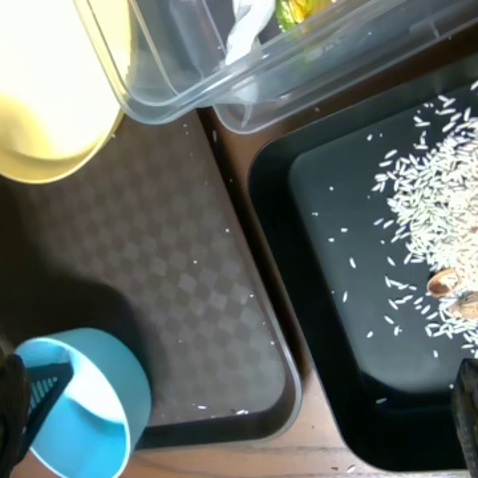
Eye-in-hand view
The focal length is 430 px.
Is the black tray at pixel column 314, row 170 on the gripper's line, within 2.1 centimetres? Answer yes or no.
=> No
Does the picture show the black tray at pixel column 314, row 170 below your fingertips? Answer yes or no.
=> No
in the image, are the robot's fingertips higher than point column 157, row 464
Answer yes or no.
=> Yes
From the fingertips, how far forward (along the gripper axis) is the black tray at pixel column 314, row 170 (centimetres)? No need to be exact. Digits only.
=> 17
